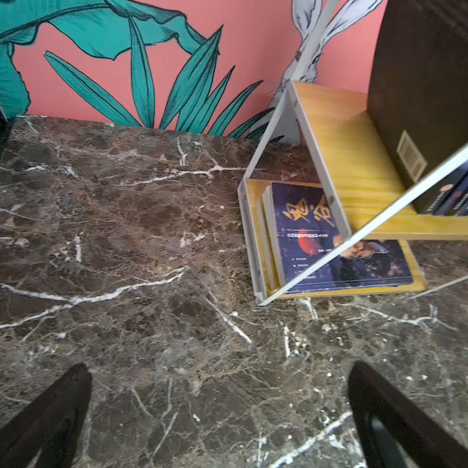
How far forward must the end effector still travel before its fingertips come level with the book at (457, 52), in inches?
6in
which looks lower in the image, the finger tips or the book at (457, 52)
the finger tips
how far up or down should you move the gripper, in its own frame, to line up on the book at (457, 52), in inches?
up 4in
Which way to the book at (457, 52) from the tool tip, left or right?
right
